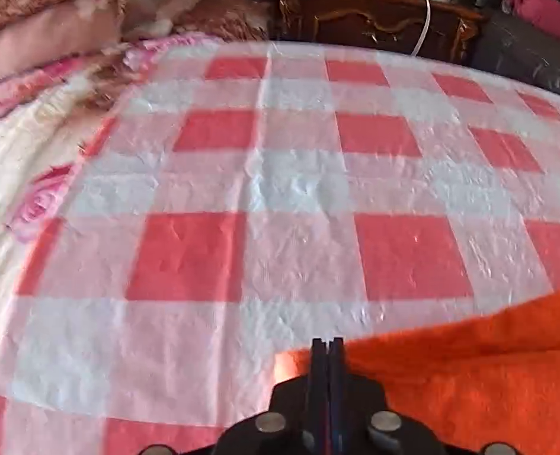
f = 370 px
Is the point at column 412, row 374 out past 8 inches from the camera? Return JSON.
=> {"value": false}
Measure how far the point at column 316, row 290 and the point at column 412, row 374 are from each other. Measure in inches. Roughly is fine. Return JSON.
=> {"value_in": 2}
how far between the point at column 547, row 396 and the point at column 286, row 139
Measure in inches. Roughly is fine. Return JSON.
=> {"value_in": 8}
